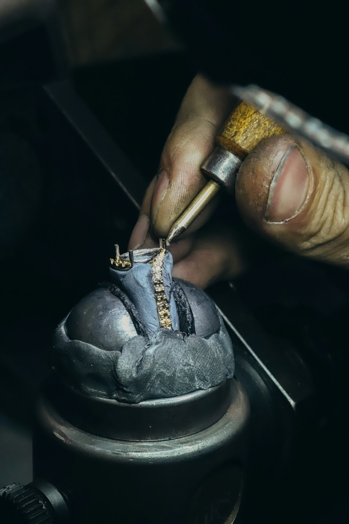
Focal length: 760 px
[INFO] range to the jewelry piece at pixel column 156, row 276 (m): 0.178
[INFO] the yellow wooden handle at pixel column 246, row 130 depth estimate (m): 0.192
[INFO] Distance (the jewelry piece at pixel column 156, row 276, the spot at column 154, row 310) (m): 0.008
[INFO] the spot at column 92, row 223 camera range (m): 0.269
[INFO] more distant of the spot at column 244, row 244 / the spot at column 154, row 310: spot at column 244, row 244
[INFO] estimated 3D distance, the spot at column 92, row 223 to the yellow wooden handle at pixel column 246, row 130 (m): 0.092
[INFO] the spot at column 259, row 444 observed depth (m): 0.222
